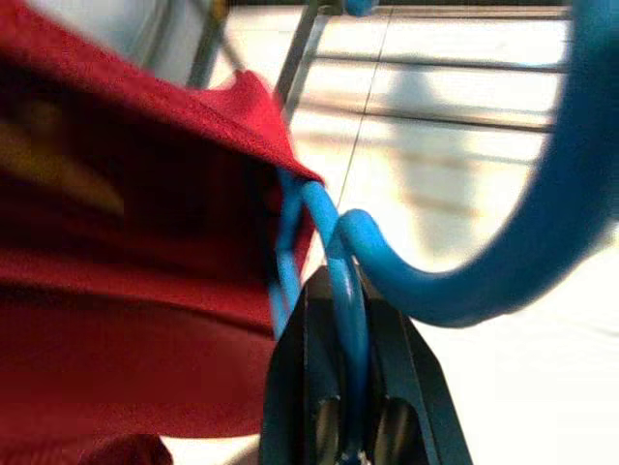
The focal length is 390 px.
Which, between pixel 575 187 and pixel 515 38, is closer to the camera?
pixel 575 187

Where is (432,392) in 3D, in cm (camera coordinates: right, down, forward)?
(2.1, 2.8, 6.5)

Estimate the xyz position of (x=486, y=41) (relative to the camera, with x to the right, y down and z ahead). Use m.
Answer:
(0.377, -0.393, 0.820)

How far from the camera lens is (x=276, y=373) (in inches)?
2.67

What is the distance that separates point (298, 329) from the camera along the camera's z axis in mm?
75

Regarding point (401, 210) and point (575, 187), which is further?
point (401, 210)

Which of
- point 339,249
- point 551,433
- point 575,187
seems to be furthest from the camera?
point 551,433

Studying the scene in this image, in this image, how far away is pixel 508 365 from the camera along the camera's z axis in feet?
2.075

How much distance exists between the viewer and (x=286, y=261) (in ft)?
0.394

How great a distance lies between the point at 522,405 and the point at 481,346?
0.340 feet

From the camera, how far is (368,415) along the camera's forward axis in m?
0.070

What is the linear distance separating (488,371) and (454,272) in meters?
0.685

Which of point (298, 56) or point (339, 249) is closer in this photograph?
point (339, 249)

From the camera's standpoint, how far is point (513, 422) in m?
0.608

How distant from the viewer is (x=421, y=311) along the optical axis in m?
0.059

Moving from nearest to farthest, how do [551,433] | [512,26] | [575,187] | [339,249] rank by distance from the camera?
1. [575,187]
2. [339,249]
3. [551,433]
4. [512,26]

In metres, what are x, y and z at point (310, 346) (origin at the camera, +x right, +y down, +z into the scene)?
(0.000, 0.022, 0.070)

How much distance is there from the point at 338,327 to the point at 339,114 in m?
0.849

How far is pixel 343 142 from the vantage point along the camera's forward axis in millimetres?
859

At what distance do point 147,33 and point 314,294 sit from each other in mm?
763

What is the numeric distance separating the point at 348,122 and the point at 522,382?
599 millimetres

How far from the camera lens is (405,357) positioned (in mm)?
69
